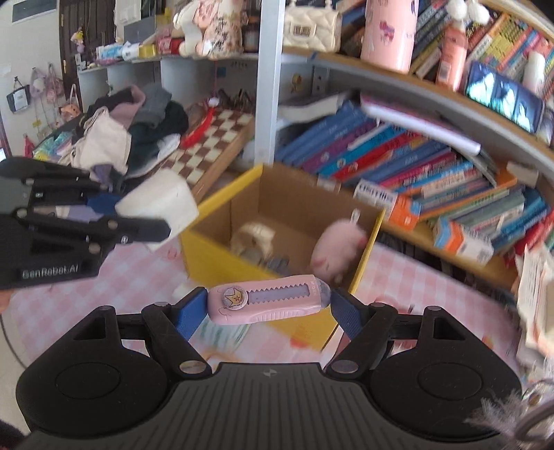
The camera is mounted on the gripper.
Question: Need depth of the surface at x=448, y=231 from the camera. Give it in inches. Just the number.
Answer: 16.7

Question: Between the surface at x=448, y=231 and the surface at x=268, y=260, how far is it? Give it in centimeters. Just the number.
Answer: 36.3

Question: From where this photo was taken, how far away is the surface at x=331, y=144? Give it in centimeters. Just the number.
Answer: 53.9

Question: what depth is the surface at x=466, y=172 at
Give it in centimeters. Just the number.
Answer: 39.6

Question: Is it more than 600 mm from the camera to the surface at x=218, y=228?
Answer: no

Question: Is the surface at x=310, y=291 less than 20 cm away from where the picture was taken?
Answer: yes

